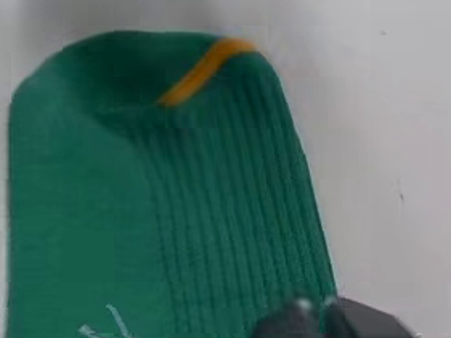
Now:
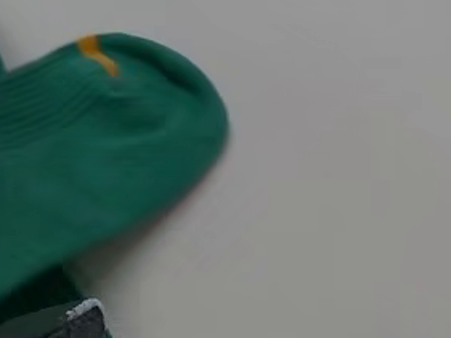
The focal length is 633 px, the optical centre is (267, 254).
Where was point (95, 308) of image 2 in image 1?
on the gripper
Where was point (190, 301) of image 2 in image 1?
out of view
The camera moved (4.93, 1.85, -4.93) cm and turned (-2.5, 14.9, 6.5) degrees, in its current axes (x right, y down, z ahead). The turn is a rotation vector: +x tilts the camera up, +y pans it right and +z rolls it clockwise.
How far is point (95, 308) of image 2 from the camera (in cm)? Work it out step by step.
In image 1: it moves with the camera, so can't triangulate
Depth by eye ≈ 10.0 cm
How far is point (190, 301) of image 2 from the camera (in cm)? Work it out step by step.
In image 1: out of view, so can't triangulate
Depth by eye ≈ 19.8 cm
